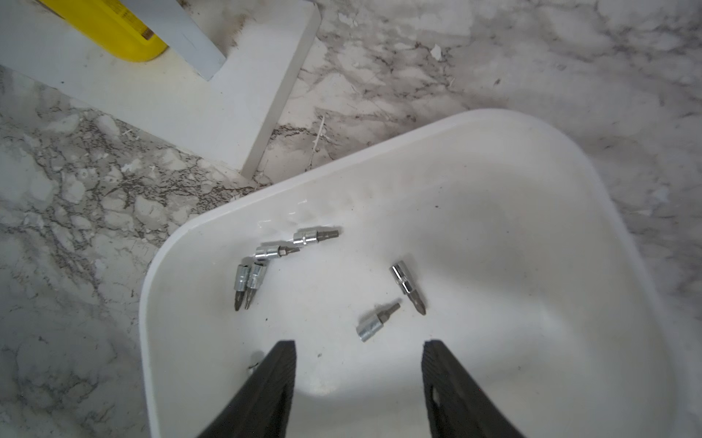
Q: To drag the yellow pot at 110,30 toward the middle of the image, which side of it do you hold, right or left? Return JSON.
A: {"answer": "right"}
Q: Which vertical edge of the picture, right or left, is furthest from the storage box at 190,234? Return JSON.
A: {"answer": "right"}
